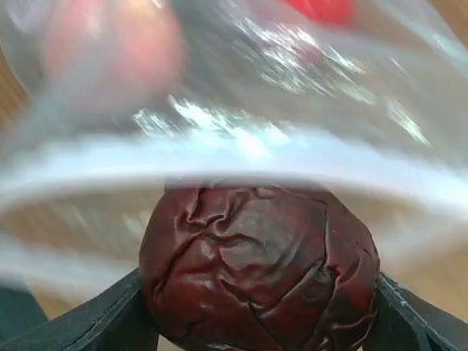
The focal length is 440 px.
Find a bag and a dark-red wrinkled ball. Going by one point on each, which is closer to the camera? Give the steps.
Bag: pixel (235, 86), depth ≈ 24.9 cm
Dark-red wrinkled ball: pixel (260, 274), depth ≈ 10.3 cm
Depths: 10.3 < 24.9
Closer: dark-red wrinkled ball
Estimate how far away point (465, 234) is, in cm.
24.2
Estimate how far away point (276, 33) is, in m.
0.248
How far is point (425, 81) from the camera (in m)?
0.260
